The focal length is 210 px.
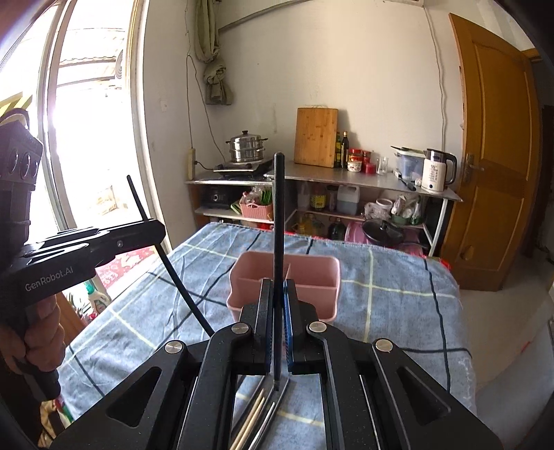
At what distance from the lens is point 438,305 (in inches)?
13.13

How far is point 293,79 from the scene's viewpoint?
1.292 m

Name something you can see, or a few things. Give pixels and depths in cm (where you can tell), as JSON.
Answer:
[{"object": "bright window", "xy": [87, 138]}, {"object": "pink basket", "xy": [313, 273], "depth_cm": 31.5}]

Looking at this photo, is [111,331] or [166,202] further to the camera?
[166,202]

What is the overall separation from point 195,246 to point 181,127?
1.129 m

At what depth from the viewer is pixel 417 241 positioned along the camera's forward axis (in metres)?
1.209

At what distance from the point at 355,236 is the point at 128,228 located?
137.1 centimetres

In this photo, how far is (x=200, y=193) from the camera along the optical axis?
1.595 meters

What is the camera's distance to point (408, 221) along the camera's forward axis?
1.289 metres

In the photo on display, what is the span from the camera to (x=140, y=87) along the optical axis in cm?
90.1

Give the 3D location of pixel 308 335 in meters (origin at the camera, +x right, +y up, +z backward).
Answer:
(0.013, -0.040, -0.075)

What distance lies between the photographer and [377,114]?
119.8 cm

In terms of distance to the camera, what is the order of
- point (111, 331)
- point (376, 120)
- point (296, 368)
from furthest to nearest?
1. point (376, 120)
2. point (111, 331)
3. point (296, 368)

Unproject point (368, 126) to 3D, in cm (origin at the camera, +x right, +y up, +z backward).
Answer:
(65.3, 74.8, -126.3)

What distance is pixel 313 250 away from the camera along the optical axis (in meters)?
0.555

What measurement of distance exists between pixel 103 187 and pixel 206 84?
296.7cm

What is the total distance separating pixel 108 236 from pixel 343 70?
5.427 ft

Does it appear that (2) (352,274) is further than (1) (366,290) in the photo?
Yes
